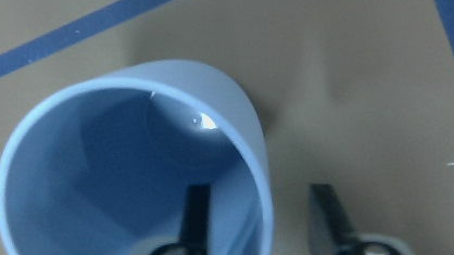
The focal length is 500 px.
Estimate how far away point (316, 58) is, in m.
0.213
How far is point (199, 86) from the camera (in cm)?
16.8
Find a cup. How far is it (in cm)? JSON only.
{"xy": [100, 164], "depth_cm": 20.6}
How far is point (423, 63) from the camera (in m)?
0.210
